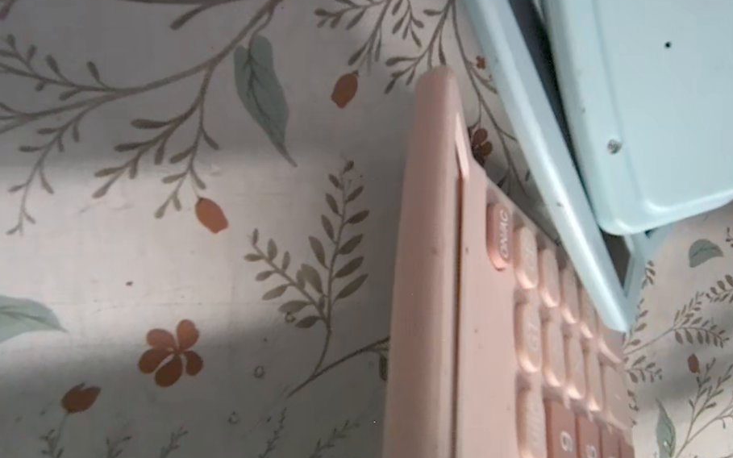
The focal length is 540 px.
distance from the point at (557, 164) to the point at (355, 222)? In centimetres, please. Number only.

6

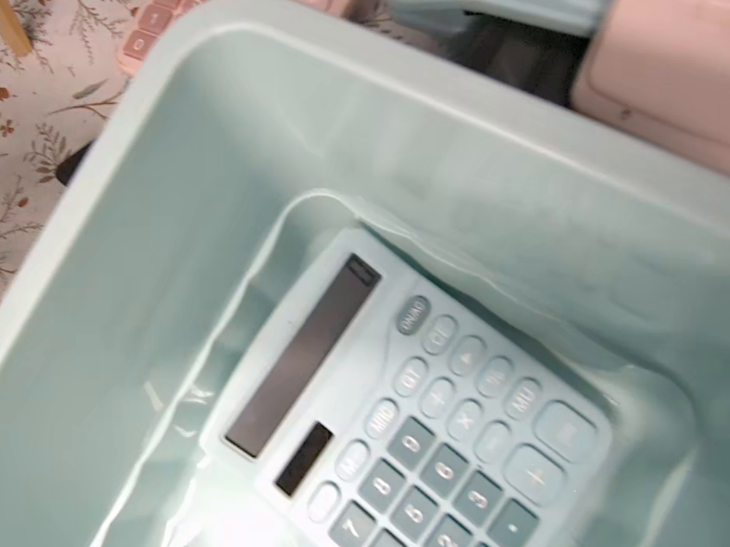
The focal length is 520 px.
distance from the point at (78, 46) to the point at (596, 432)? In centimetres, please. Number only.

38

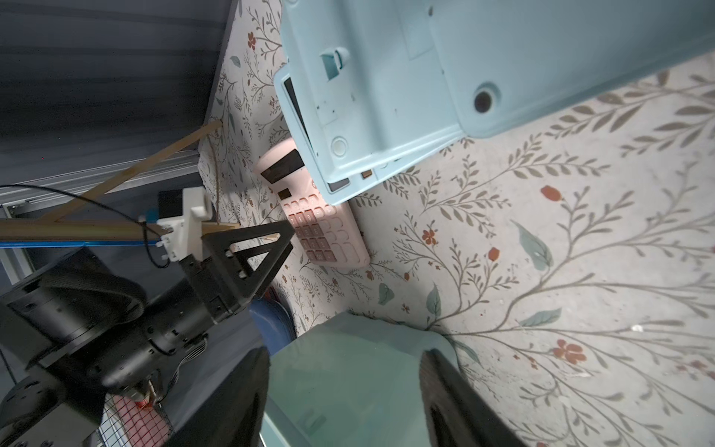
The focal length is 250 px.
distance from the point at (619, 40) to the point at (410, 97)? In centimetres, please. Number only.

8

